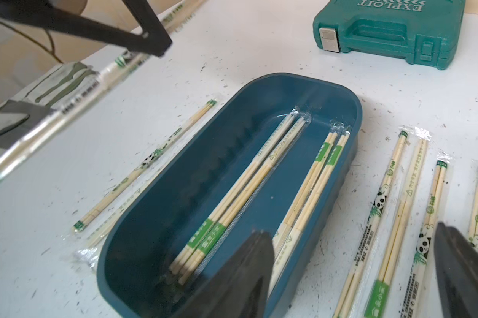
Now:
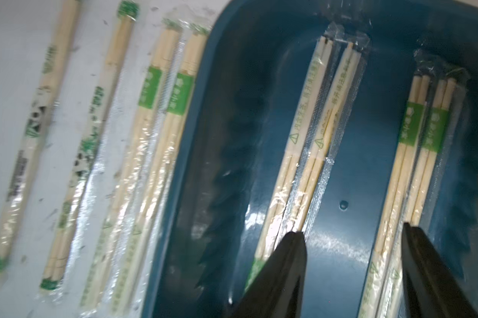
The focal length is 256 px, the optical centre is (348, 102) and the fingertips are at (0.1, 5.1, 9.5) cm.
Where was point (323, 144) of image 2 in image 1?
[273, 158]
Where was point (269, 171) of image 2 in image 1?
[238, 171]
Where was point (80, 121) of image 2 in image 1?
[161, 141]
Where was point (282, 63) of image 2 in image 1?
[267, 122]
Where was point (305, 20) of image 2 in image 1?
[283, 103]
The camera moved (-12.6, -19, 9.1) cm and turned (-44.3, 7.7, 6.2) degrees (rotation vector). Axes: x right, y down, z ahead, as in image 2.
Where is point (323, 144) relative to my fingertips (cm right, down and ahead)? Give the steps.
In image 1: (273, 158)
Lens distortion: small
Corrected for the turn = (273, 158) rotated by (44.3, -7.7, -6.2) degrees = (214, -48)
Parallax in y = -48 − 144 = -192 px
Pixels from centre = -48 − 102 = -150 px
Depth = (focal length × move down − pixels from centre × move ahead) ÷ parallax = (256 × (-19) − (-150) × 9.1) ÷ (-192) = (-4864 − (-1365)) ÷ (-192) = -3499 ÷ (-192) = 18.2 cm
Right of the camera ≈ -1.7 cm
Down from the camera ≈ 2.8 cm
From the fingertips = (right, down, depth) − fingertips = (-1.7, 2.8, 18.2) − (0.1, 5.1, 9.5) = (-1.8, -2.3, 8.7) cm
Between the fingers? no
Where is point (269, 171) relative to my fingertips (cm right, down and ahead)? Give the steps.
In image 1: (238, 171)
Lens distortion: small
Corrected for the turn = (238, 171) rotated by (44.3, -7.7, -6.2) degrees = (178, -27)
Parallax in y = -27 − 171 = -198 px
Pixels from centre = -27 − 102 = -129 px
Depth = (focal length × move down − pixels from centre × move ahead) ÷ parallax = (256 × (-19) − (-129) × 9.1) ÷ (-198) = (-4864 − (-1173.9)) ÷ (-198) = -3690.1 ÷ (-198) = 18.6 cm
Right of the camera ≈ -5.7 cm
Down from the camera ≈ 4.8 cm
From the fingertips = (right, down, depth) − fingertips = (-5.7, 4.8, 18.6) − (0.1, 5.1, 9.5) = (-5.8, -0.3, 9.1) cm
Between the fingers? no
